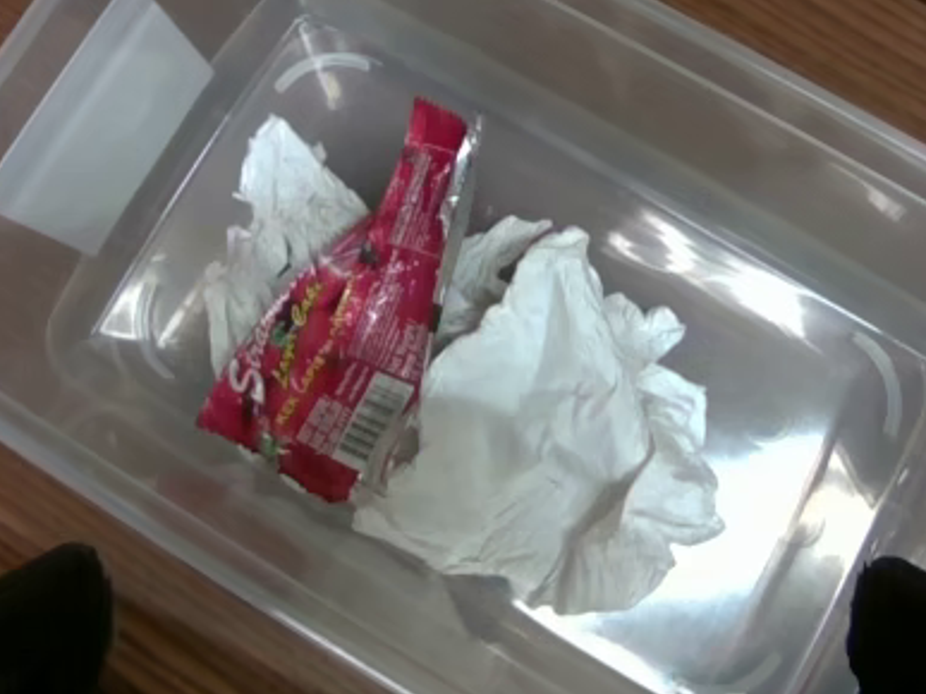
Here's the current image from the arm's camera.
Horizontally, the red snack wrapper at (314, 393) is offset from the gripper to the left.
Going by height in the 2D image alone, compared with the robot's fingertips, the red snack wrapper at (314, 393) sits higher.
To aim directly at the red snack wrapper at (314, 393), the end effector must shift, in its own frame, down.
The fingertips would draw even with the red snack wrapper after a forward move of 6.1 inches.
